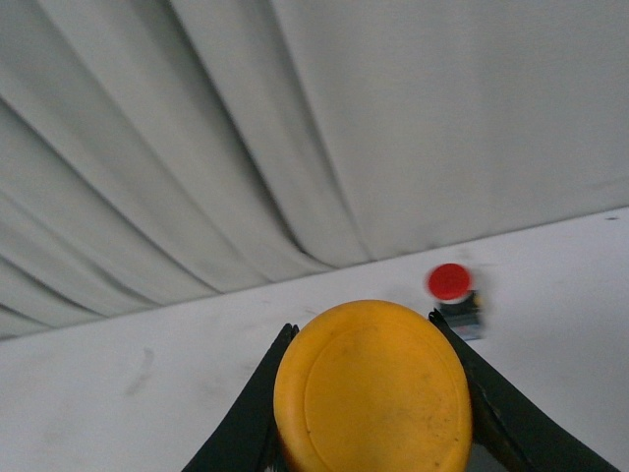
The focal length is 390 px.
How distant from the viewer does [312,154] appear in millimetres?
349

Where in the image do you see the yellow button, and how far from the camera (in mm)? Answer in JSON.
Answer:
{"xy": [371, 388], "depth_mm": 69}

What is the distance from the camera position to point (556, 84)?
11.37 inches

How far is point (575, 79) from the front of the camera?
28.5 centimetres

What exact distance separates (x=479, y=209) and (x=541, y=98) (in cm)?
12.4

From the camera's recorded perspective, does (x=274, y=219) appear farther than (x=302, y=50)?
Yes

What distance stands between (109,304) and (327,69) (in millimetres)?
496

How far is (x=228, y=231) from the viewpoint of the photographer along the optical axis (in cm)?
42.5

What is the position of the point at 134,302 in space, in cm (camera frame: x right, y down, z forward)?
(-27.0, 9.2, 58.1)

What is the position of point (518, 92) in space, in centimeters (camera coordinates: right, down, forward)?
(15.5, -11.2, 29.5)

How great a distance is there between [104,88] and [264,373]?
1.050ft

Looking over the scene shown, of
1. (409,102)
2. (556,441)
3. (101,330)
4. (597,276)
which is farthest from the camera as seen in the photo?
(101,330)

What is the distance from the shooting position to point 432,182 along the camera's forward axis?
36.5cm

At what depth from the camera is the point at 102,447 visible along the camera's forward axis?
17.87 inches

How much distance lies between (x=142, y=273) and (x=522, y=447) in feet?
1.717

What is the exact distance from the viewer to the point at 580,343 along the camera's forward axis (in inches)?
12.66

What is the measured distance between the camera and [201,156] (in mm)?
350

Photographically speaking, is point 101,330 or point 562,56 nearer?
point 562,56
